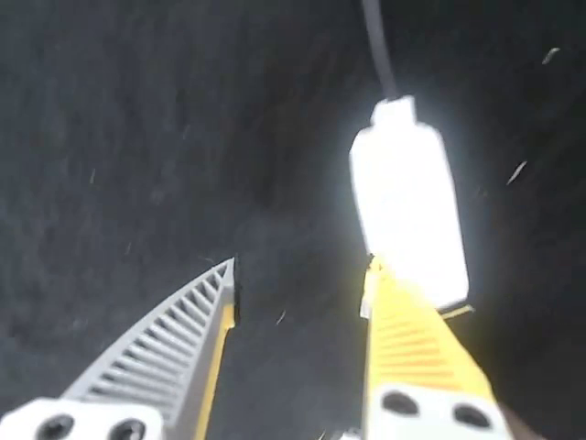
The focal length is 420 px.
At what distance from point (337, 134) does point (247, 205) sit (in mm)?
37

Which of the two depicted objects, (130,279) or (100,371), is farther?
(130,279)

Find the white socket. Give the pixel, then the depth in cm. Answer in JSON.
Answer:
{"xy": [407, 203], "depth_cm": 12.4}

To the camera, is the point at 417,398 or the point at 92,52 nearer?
the point at 417,398

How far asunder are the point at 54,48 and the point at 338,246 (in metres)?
0.106

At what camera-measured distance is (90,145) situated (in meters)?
0.130

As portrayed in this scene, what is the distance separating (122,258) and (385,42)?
0.110 metres

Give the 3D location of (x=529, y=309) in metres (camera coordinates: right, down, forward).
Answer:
(0.094, 0.036, 0.159)

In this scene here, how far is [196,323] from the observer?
0.325ft

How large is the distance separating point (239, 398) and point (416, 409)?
12.0cm

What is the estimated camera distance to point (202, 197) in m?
0.137

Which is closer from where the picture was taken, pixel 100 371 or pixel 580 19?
pixel 100 371

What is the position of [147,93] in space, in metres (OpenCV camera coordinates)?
(-0.040, -0.036, 0.124)

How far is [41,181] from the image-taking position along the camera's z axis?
0.441 ft

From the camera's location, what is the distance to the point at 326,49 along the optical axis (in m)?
0.120

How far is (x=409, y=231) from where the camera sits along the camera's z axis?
0.127 meters

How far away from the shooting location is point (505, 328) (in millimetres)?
162

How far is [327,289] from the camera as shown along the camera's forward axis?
152 millimetres
